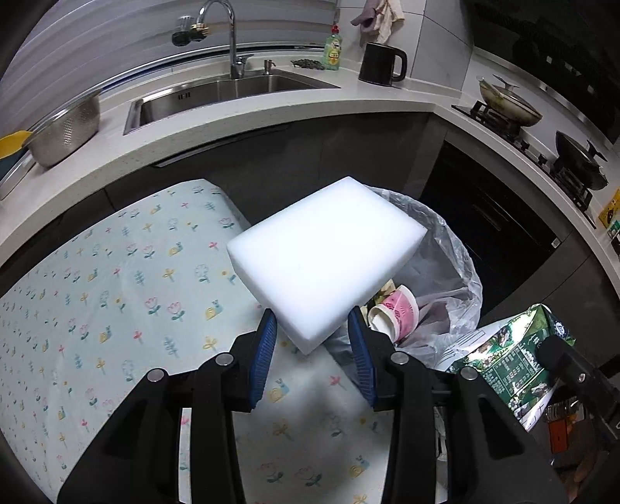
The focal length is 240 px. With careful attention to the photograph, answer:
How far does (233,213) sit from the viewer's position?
12.17 inches

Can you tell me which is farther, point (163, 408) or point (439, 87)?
point (439, 87)

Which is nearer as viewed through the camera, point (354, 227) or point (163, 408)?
point (163, 408)

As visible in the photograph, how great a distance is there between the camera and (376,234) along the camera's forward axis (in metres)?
0.13

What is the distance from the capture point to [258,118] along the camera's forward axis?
401 millimetres

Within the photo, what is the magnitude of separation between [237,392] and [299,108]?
0.51 meters

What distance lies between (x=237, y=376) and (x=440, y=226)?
338mm

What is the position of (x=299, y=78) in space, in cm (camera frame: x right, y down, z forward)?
(-3.8, -59.9, 66.4)

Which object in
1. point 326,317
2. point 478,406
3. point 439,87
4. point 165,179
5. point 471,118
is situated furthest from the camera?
point 439,87

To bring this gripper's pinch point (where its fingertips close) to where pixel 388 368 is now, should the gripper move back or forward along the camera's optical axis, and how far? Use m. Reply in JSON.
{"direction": "back", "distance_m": 0.058}

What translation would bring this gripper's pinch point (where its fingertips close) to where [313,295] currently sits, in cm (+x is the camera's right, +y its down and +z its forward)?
(0.2, -1.5, -2.4)

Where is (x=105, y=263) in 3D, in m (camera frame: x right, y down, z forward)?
(-0.272, 0.015, 0.229)

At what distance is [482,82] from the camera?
0.47 m

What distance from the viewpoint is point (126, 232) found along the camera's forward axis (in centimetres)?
26.4

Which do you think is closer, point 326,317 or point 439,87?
point 326,317

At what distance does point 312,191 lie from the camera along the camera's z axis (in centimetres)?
67.4

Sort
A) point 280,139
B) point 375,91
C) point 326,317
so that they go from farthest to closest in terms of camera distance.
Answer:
point 375,91
point 280,139
point 326,317

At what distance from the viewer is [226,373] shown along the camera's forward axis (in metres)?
0.07

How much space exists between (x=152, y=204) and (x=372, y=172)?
69.4cm

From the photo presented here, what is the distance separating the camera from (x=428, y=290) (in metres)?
0.35

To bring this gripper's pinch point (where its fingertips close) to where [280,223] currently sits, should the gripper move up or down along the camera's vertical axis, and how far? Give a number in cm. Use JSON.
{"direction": "up", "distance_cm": 5.1}

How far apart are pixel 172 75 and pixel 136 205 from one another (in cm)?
67.3

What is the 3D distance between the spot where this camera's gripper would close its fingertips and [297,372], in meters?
0.09

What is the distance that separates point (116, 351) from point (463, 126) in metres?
1.02

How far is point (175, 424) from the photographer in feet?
0.18

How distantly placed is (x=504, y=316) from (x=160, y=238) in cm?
122.4

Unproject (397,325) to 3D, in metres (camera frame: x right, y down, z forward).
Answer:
(0.120, 0.101, 0.303)
